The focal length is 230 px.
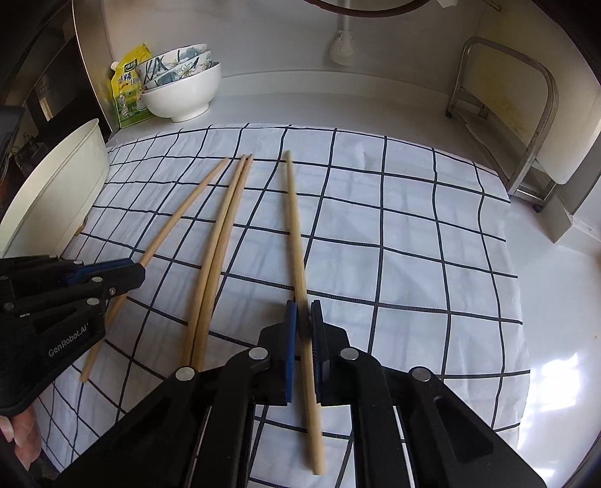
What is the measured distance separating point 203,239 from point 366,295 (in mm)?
119

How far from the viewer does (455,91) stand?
0.792 feet

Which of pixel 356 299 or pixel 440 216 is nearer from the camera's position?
pixel 356 299

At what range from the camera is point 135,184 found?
0.20m

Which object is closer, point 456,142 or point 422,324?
point 422,324

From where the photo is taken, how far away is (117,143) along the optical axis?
0.969 ft

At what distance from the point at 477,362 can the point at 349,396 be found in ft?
0.33

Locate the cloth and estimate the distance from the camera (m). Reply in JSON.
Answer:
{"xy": [413, 263], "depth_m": 0.141}

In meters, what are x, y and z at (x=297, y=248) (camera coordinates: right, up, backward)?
(-0.003, 0.005, -0.149)

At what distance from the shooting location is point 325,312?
0.419 ft

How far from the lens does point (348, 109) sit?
0.27 m

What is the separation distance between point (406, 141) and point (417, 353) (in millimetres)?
177

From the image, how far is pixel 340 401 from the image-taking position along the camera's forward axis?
0.07 m

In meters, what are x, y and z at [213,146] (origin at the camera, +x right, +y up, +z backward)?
(-0.093, 0.116, -0.213)

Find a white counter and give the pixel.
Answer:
[564, 300]

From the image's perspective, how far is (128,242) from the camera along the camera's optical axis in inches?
6.29

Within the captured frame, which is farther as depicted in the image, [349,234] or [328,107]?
[328,107]

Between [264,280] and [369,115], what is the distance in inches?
10.60

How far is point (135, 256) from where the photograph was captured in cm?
15.2
